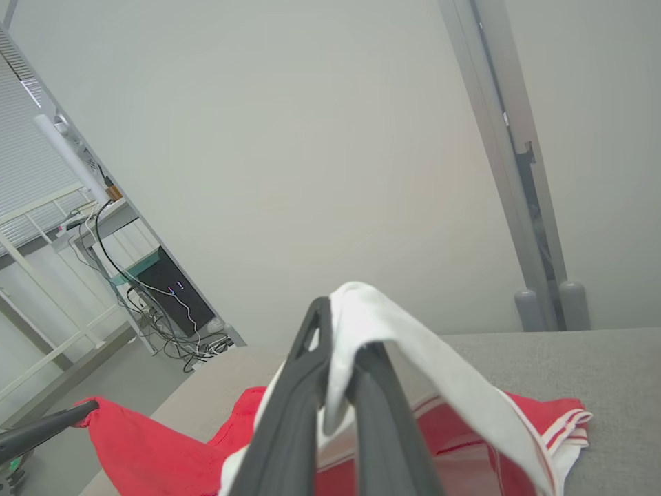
Seen from the camera, the spot at pixel x=558, y=237 lies at a depth of 22 inches.
Going straight from the spot at pixel x=27, y=26 to the spot at pixel x=615, y=304 covers 57 inches.
Relative to the camera, the spot at pixel x=528, y=235 sits at a depth of 23 inches.
The distance from the camera to the spot at pixel x=278, y=297 is 38 inches.
